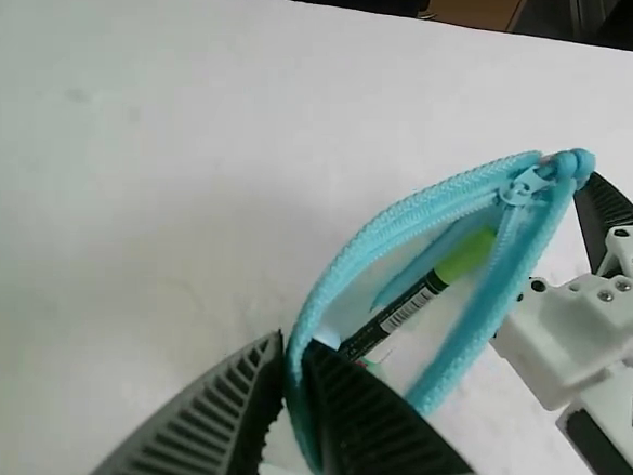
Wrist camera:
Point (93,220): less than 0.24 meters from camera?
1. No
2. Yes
1
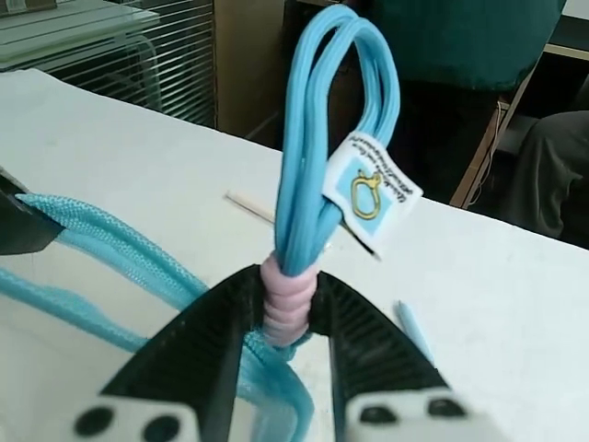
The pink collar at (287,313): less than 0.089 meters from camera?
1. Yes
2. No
2
